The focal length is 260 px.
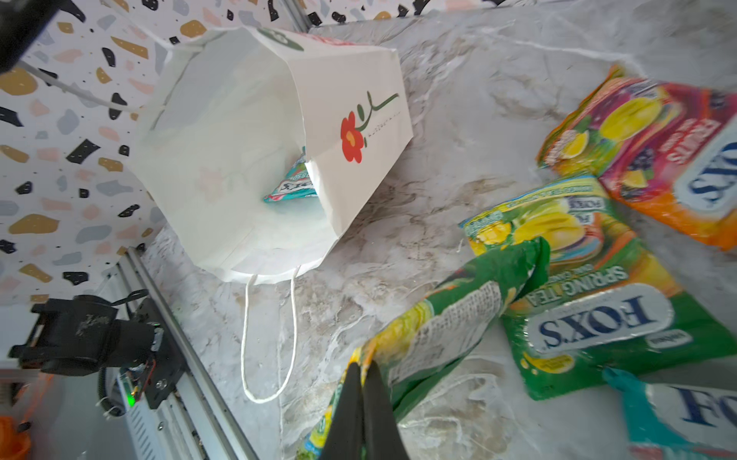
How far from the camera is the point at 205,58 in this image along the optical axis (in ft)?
0.629

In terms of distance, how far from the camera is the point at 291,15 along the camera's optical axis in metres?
0.728

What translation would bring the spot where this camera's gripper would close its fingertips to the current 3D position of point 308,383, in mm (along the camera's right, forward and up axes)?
(-63, 205, -118)

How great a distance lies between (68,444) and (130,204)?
0.431 meters

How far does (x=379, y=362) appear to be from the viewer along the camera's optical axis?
0.277 ft

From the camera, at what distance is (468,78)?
0.395 metres

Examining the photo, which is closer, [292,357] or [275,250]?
[275,250]

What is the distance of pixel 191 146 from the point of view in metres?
0.252

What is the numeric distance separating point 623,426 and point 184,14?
91.0 centimetres

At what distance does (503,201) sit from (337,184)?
0.672ft

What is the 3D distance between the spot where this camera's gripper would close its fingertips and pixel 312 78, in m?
0.168

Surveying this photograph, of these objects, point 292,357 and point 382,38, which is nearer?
point 292,357

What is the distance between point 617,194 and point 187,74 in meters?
0.376

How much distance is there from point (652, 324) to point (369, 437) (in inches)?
9.92

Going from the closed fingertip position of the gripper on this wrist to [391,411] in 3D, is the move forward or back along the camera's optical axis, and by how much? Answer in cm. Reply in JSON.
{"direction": "back", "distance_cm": 2.5}

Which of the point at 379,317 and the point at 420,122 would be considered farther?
the point at 420,122

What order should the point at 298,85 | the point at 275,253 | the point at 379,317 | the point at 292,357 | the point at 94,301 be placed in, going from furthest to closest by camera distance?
the point at 94,301, the point at 292,357, the point at 379,317, the point at 275,253, the point at 298,85

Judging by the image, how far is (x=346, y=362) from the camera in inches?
11.47

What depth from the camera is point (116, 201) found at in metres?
0.583

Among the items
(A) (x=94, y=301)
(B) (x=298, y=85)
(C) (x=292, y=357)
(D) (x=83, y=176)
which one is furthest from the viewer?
(D) (x=83, y=176)

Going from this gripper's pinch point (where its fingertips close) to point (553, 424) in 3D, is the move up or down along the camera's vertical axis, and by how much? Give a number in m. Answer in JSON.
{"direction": "down", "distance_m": 0.095}

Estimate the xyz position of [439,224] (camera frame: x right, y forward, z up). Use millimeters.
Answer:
(94, 315, 5)

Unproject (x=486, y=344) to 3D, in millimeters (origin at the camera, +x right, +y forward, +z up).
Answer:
(117, 244, -103)

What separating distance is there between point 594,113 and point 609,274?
0.519 ft

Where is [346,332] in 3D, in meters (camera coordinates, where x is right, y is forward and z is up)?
(-0.020, 0.307, -0.115)

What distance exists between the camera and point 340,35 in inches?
24.85

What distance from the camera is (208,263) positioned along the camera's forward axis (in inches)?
10.54
